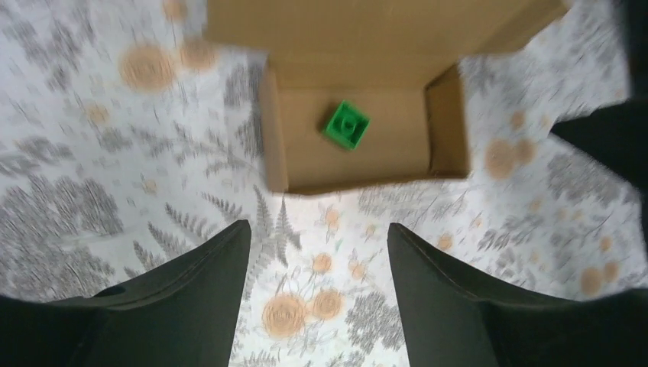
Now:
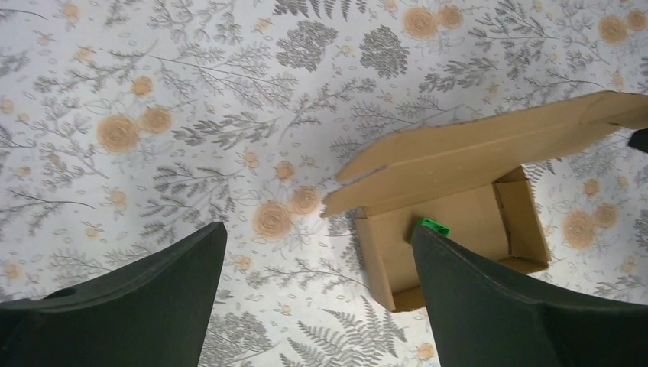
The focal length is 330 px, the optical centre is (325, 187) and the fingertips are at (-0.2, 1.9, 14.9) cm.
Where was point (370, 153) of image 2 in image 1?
out of view
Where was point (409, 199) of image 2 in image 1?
[328, 74]
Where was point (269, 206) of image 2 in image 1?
[146, 49]
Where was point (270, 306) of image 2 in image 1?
[129, 177]
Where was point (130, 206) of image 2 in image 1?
out of view
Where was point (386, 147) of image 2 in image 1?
out of view
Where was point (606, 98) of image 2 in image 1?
out of view
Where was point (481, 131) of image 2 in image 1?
out of view
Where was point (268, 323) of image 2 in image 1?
[122, 199]
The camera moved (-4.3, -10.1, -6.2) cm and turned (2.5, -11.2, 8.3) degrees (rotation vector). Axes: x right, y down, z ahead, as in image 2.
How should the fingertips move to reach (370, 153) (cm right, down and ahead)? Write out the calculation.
Match in image 1: out of view, so can't triangulate
Depth by eye ≈ 19.6 cm
Right of the camera = (x - centre x) * depth / focal length = (370 - 325) * 19.6 / 330 = 2.7 cm
Down from the camera = (y - centre y) * depth / focal length = (153 - 187) * 19.6 / 330 = -2.0 cm
From the fingertips = (right, down, depth) - fingertips = (2.7, -2.0, 19.6) - (-0.2, 1.9, 14.9) = (2.9, -3.9, 4.7) cm
Between the fingers? no
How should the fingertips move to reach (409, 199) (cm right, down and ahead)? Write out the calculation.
Match in image 1: (328, 74)
Lens distortion: small
Without the rotation = (328, 74) rotated by (-2.5, 11.2, -8.3) degrees = (377, 84)
Parallax in y = 84 - 199 = -115 px
Pixels from centre = 84 - 187 = -103 px
Depth = (focal length * move down - pixels from centre * move ahead) / parallax = (330 * (-10.1) - (-103) * (-6.2)) / (-115) = (-3333 - 638.6) / (-115) = -3971.6 / (-115) = 34.5 cm
Right of the camera = (x - centre x) * depth / focal length = (409 - 325) * 34.5 / 330 = 8.8 cm
Down from the camera = (y - centre y) * depth / focal length = (199 - 187) * 34.5 / 330 = 1.3 cm
From the fingertips = (right, down, depth) - fingertips = (8.8, 1.3, 34.5) - (-0.2, 1.9, 14.9) = (9.0, -0.6, 19.6) cm
Between the fingers? no
